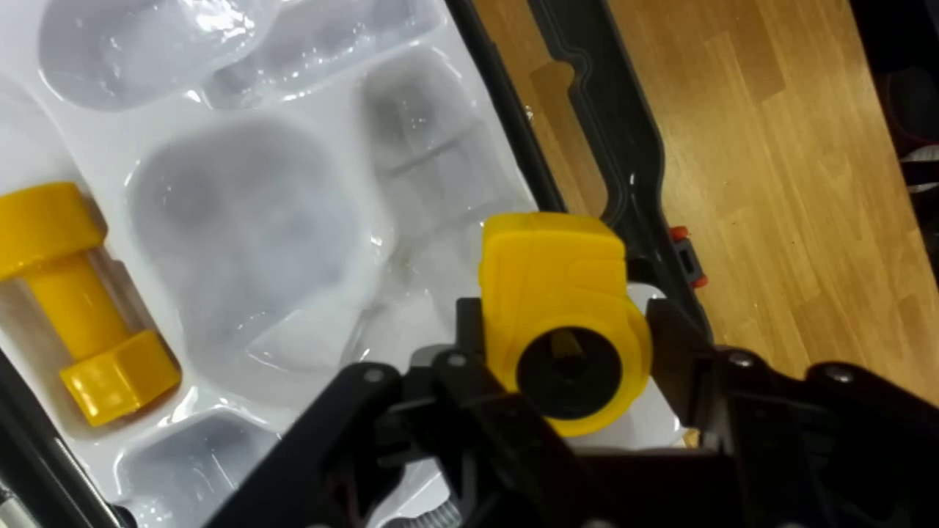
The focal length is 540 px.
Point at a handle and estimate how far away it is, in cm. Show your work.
Pixel: (631, 139)
Endpoints: (602, 175), (664, 153)
Size in the image = √((664 − 602)² + (175 − 153)²) = 66 px
Actual size ≈ 2.3 cm
Distance from the camera = focal length × actual size ÷ size in the image = 540 × 2.3 ÷ 66 = 18.8 cm
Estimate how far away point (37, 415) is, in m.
0.163
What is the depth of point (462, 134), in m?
0.187
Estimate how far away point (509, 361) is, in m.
0.154
